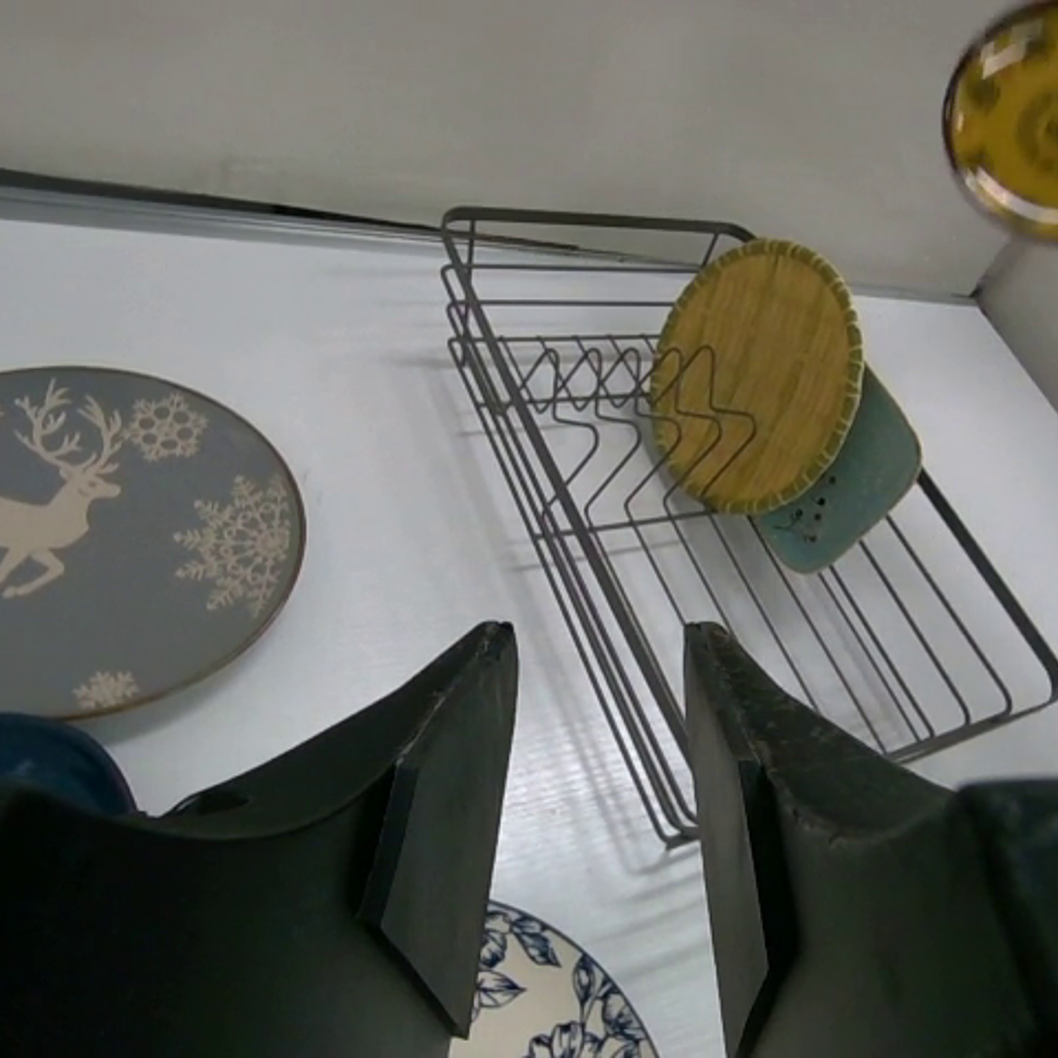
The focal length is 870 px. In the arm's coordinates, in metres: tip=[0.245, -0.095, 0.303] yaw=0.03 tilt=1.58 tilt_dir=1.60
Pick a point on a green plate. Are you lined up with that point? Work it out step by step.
Green plate: pixel (871, 474)
Where the gripper would land if lowered straight down: (377, 994)
Error right in the picture ≈ 0.223 m
Error up in the picture ≈ 0.268 m
Picture right, in the arm's axes = (cos(yaw), sin(yaw)) = (cos(0.03), sin(0.03)) = (1.000, 0.030)
Picture up, in the arm's axes = (-sin(yaw), cos(yaw)) = (-0.030, 1.000)
Move = error right · picture right + error up · picture up = 0.223 · (1.000, 0.030) + 0.268 · (-0.030, 1.000) = (0.215, 0.275) m
New position = tip + move = (0.245, -0.095) + (0.215, 0.275) = (0.460, 0.180) m
Distance to move = √(0.215² + 0.275²) = 0.349 m
Lined up (within 0.02 m)? 0.349 ≥ 0.02, so no
